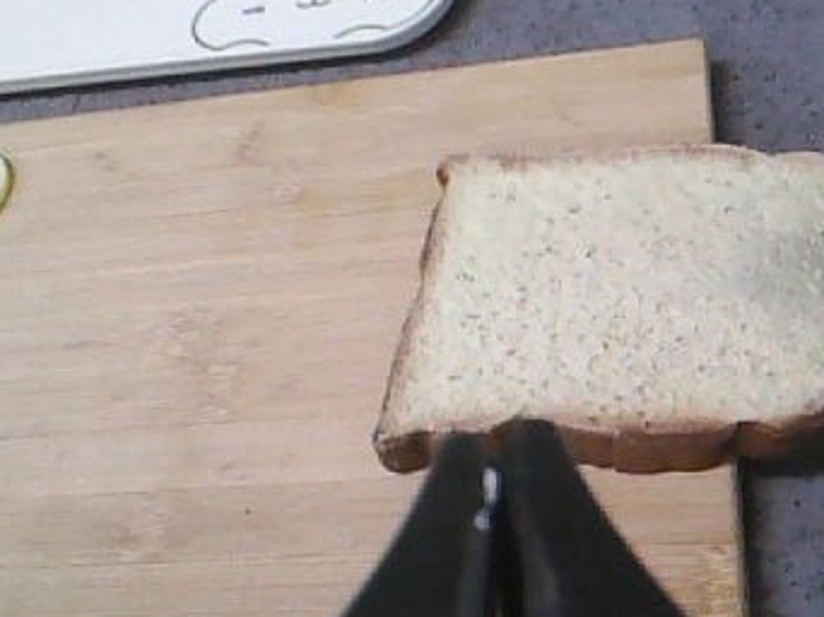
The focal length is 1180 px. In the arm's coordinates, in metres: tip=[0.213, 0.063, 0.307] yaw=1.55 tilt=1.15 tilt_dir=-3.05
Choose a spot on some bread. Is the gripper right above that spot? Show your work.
Bread: at (675, 304)
Spot straight below the gripper: below the image
Offset right in the image ≈ 0.006 m
Offset up in the image ≈ 0.154 m
Image right, in the arm's axes = (cos(yaw), sin(yaw)) = (cos(1.55), sin(1.55)) = (0.021, 1.000)
Image up, in the arm's axes = (-sin(yaw), cos(yaw)) = (-1.000, 0.021)
Move = offset right × image right + offset up × image up = 0.006 × (0.021, 1.000) + 0.154 × (-1.000, 0.021) = (-0.154, 0.009) m
Goal = tip + move = (0.213, 0.063) + (-0.154, 0.009) = (0.059, 0.072) m
Length of the move = √((-0.154)² + 0.009²) = 0.154 m
Lined up (within 0.02 m)? 0.154 ≥ 0.02, so no
